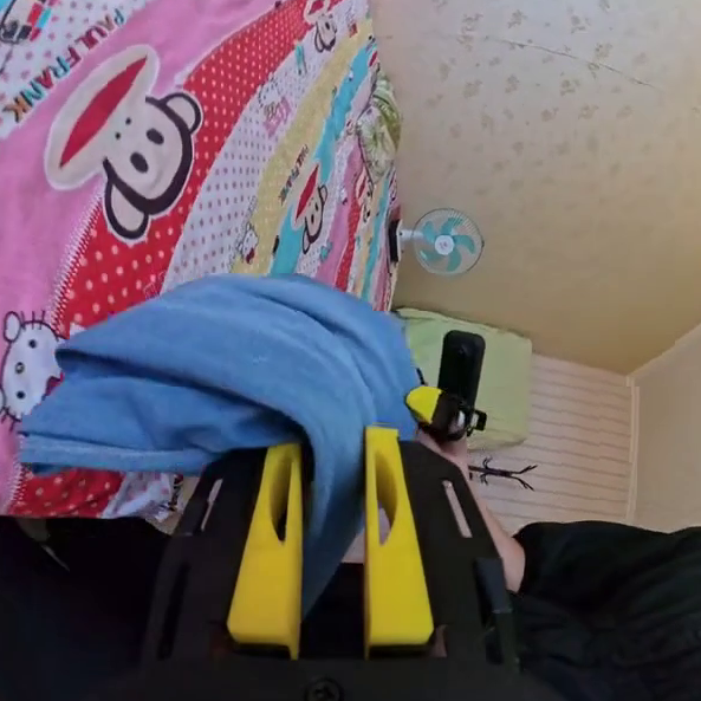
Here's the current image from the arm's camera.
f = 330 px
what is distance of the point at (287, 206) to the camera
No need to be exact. 0.6 m
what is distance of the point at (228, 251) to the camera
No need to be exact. 0.4 m
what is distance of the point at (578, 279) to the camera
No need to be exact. 1.9 m
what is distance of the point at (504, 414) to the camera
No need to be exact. 2.4 m
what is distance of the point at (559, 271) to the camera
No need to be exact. 1.9 m
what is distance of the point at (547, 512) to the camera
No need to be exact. 2.3 m
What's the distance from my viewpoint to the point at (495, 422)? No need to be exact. 2.4 m
